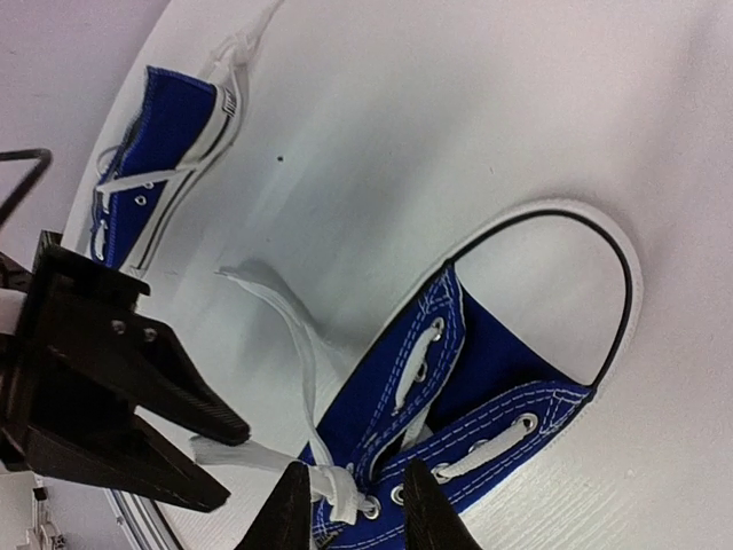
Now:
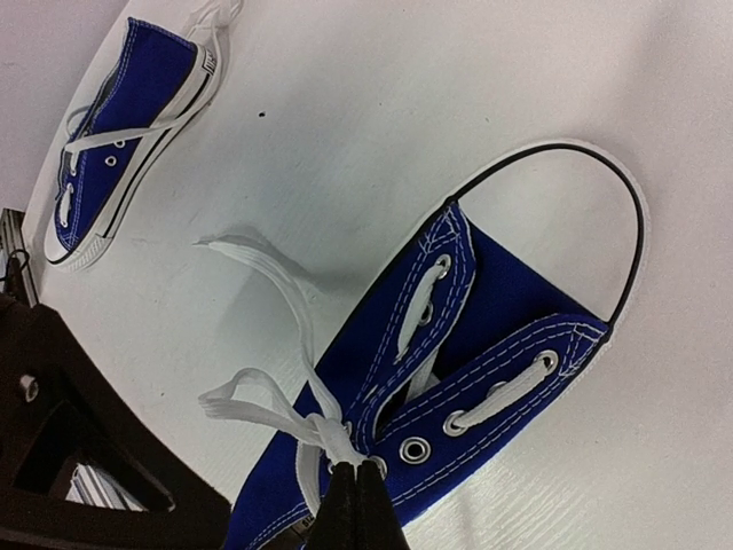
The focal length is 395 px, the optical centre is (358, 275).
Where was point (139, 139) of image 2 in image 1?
[165, 181]
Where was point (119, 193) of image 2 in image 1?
[150, 228]
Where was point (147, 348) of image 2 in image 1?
hidden
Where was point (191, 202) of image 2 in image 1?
[218, 241]
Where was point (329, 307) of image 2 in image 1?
[343, 349]
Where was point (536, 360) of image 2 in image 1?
[515, 422]
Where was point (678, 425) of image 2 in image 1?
[667, 473]
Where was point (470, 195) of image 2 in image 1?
[466, 258]
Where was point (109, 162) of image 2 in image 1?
[139, 201]
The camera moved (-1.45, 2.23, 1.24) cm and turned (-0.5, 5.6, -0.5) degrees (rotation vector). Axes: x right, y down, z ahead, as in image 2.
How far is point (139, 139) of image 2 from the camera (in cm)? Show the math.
Match in image 1: (165, 181)
Lens distortion: too large to triangulate
Depth by eye ≈ 25.3 cm
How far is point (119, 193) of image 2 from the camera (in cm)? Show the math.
Match in image 1: (150, 228)
Lens distortion: too large to triangulate
Depth by eye ≈ 27.9 cm
